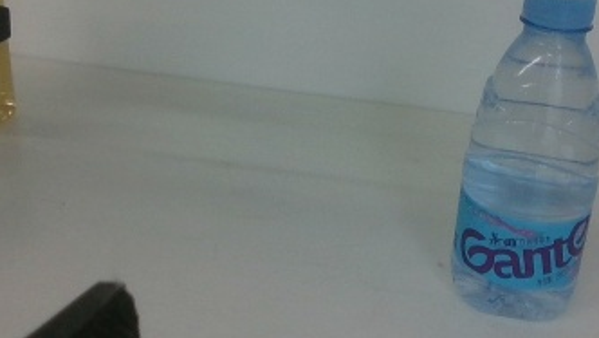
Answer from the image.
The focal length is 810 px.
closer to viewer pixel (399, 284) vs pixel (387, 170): pixel (399, 284)
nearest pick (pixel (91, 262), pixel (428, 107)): pixel (91, 262)
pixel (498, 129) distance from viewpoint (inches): 14.6
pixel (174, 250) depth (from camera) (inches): 18.1
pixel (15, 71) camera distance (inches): 27.0
